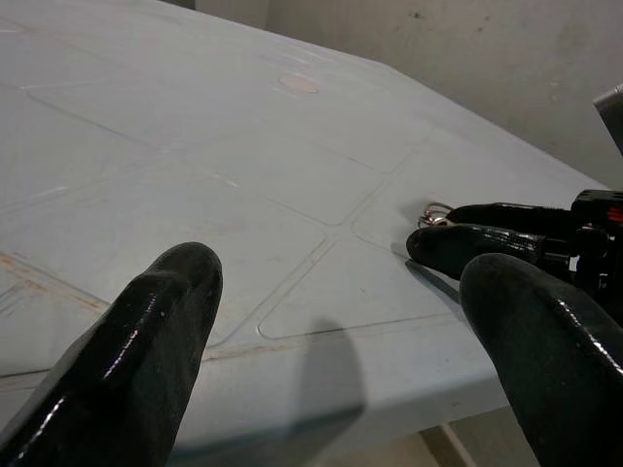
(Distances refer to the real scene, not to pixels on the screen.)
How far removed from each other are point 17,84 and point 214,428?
0.826ft

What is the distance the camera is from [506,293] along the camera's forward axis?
84 millimetres

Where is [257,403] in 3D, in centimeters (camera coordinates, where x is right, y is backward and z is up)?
(-1.8, -12.1, -5.3)

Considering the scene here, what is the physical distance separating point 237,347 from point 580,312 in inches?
4.02

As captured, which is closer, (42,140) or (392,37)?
(42,140)

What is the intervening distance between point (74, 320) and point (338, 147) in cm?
25.0

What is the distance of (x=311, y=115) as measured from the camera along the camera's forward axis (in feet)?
1.261

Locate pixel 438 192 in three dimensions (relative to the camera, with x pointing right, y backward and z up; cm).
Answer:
(10.0, -31.6, 3.2)

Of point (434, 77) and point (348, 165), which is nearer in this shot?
point (348, 165)

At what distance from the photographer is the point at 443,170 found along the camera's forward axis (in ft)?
1.202

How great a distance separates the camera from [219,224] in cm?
18.9

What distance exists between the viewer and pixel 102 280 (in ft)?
0.457

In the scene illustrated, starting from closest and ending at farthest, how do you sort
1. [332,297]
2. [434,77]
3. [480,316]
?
1. [480,316]
2. [332,297]
3. [434,77]

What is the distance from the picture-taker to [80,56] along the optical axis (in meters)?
0.319

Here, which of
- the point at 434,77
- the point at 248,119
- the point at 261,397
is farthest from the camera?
the point at 434,77

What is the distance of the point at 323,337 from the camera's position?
0.498ft

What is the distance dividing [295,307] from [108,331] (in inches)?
3.98

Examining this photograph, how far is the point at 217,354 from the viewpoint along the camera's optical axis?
0.424 ft

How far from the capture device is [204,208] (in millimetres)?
196

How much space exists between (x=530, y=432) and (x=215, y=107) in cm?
30.6

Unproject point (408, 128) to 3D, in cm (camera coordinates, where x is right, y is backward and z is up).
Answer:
(10.8, -45.4, 12.0)

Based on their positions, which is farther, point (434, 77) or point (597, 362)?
point (434, 77)

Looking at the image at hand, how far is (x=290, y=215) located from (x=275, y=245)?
0.105 feet
